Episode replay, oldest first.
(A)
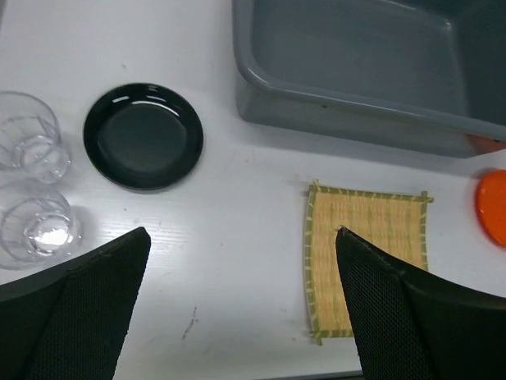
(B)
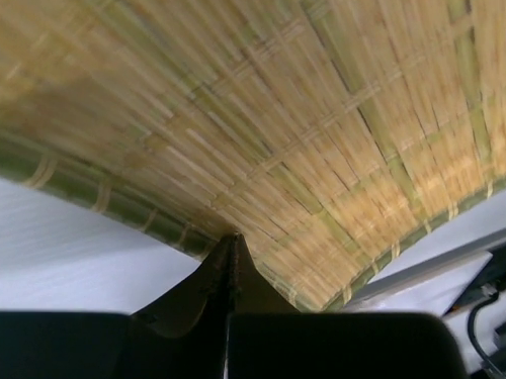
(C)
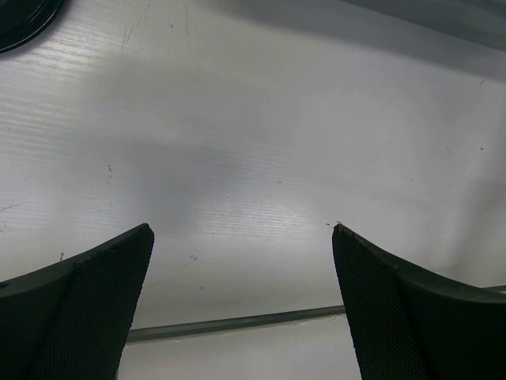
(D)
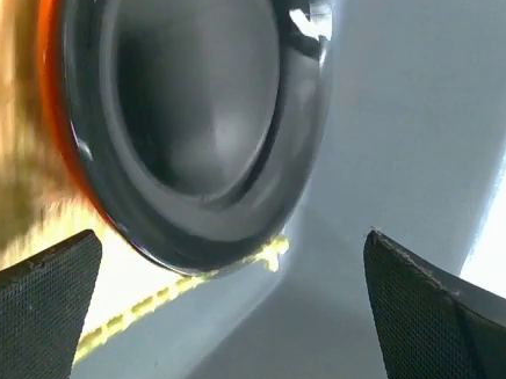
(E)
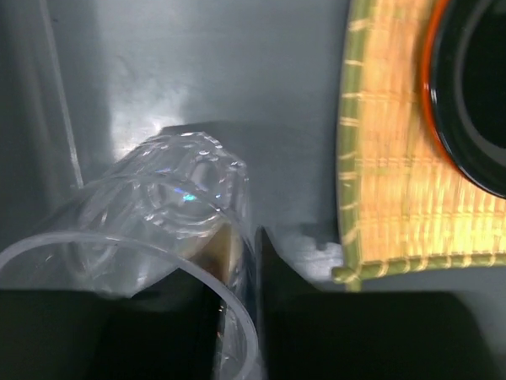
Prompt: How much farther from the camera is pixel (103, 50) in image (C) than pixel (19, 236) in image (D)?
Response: 9.0 centimetres

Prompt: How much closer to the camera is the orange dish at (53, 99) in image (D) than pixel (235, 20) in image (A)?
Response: 23.2 centimetres

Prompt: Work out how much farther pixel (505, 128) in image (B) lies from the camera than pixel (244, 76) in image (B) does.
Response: 6.9 centimetres

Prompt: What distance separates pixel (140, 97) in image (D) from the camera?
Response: 14.9 centimetres

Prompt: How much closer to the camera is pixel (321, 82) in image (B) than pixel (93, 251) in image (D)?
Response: 2.3 centimetres

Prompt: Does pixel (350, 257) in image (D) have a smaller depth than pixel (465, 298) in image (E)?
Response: No

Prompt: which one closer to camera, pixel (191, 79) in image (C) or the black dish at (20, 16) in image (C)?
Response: The black dish at (20, 16) in image (C)

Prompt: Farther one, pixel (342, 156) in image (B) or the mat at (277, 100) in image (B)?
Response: Pixel (342, 156) in image (B)

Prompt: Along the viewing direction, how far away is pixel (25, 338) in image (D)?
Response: 9.8 centimetres

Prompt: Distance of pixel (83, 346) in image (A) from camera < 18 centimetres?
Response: Yes

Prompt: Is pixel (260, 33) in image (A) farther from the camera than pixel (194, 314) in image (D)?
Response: Yes

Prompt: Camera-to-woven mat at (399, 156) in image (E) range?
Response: 19.3 centimetres

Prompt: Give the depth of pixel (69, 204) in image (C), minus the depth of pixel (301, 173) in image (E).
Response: 5.6 centimetres

